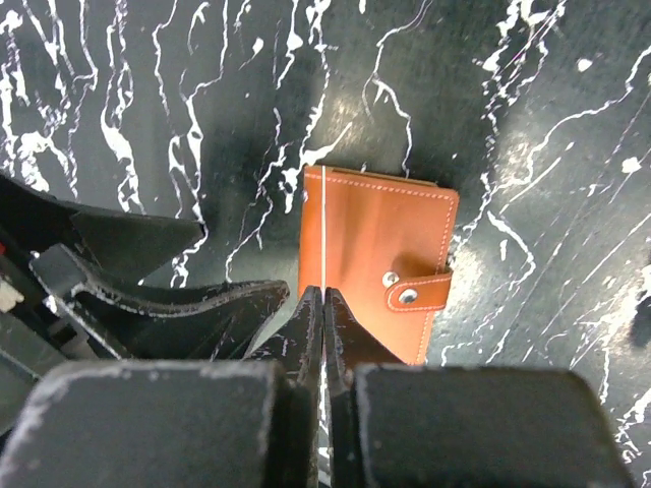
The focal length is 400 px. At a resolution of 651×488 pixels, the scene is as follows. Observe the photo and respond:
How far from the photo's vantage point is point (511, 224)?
0.651 ft

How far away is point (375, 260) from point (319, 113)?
84mm

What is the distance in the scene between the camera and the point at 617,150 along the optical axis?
6.82 inches

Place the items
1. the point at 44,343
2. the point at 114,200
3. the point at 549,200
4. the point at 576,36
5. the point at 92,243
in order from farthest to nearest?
the point at 114,200 > the point at 92,243 > the point at 549,200 > the point at 576,36 > the point at 44,343

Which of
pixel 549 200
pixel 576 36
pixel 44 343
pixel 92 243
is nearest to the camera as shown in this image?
pixel 44 343

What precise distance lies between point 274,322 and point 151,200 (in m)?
0.12

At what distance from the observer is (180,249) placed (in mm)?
254

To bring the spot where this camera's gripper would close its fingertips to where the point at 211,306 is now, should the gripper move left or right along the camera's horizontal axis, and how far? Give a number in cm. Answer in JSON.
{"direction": "left", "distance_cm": 4.7}

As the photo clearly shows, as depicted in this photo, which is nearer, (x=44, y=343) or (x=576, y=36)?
(x=44, y=343)

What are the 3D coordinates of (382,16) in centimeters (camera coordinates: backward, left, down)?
(-18.6, -2.5, -10.9)

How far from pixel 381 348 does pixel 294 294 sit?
0.559 ft

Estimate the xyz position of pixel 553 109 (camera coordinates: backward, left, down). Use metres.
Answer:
(-0.176, -0.100, -0.062)

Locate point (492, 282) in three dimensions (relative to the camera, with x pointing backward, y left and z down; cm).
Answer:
(-21.2, -8.7, 1.8)

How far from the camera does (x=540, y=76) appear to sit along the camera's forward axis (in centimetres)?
17.4

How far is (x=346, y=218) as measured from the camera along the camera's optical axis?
0.21 metres

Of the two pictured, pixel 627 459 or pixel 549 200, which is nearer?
pixel 549 200

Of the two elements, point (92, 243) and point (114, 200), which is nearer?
point (92, 243)

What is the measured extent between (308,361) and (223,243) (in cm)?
19.4

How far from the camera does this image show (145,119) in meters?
0.25

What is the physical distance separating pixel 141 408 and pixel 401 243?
182 mm

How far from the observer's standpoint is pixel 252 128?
228 millimetres

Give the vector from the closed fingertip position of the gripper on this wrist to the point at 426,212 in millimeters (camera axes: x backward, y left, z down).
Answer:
(-48, -50, -37)

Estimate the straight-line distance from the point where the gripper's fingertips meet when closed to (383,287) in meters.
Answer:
0.07

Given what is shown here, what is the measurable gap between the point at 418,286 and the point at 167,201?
6.86 inches

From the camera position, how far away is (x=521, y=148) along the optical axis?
186mm

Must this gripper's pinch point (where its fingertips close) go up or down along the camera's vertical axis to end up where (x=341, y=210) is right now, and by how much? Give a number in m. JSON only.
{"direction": "up", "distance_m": 0.039}

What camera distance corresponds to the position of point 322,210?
213mm
